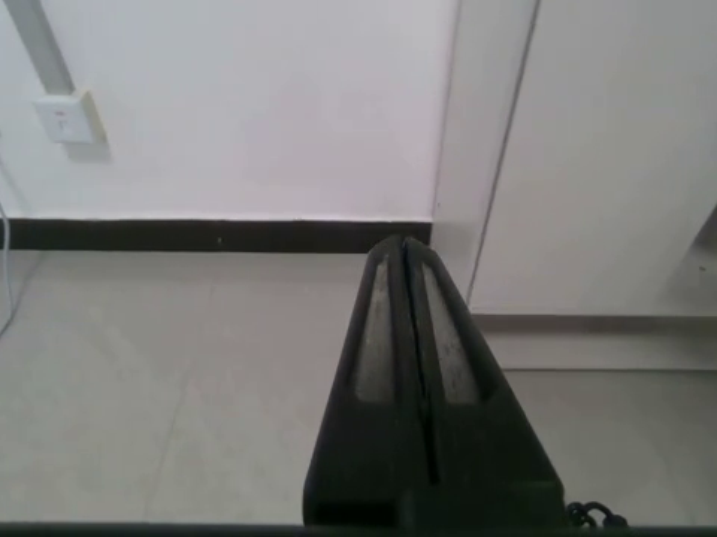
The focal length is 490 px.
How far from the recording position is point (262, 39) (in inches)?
22.55

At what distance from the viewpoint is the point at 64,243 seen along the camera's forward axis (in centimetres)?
75.4

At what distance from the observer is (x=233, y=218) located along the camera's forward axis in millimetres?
737

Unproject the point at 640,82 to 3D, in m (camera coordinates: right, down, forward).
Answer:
(0.216, -0.143, 0.371)

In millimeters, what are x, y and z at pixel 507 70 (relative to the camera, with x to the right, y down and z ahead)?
(112, -149, 366)

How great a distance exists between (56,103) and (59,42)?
0.233 ft

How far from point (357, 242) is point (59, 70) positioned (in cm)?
44.7

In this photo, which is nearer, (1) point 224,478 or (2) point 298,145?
(1) point 224,478

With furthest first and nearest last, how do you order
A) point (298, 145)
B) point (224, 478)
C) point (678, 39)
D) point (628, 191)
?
point (298, 145)
point (224, 478)
point (628, 191)
point (678, 39)

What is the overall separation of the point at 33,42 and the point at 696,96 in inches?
26.73

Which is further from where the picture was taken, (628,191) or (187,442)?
(187,442)

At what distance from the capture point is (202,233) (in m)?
0.745

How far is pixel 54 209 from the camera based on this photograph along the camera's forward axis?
725 millimetres

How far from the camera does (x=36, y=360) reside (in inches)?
24.88

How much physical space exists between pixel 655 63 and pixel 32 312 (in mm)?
788

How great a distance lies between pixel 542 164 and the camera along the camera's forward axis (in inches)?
16.44

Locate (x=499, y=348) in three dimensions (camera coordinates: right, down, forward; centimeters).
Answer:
(18.2, 10.3, 62.6)

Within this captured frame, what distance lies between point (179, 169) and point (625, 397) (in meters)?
0.669

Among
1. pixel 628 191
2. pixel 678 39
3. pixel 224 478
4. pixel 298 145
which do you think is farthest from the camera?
pixel 298 145

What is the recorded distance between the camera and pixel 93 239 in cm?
75.0

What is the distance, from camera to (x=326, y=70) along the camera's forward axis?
0.596 metres

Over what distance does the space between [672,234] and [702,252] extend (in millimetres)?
181

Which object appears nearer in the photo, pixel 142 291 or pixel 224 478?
pixel 224 478
